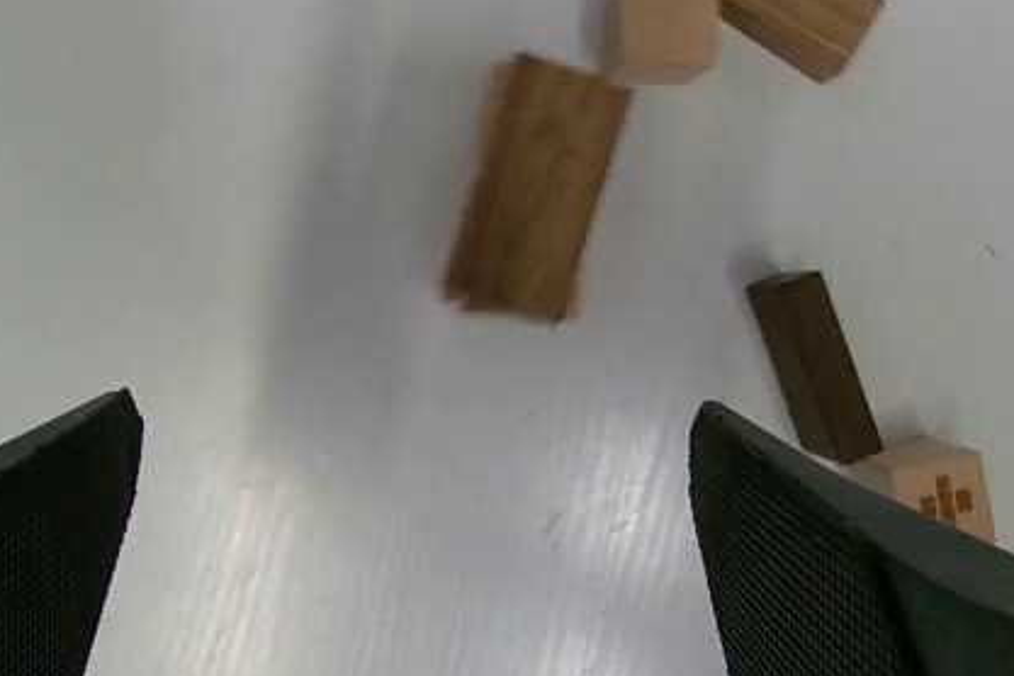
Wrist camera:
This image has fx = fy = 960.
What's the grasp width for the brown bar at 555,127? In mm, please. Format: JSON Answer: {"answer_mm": 29}
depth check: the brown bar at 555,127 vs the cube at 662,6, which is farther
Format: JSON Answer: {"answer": "cube"}
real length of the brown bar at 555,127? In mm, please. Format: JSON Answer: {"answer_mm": 59}
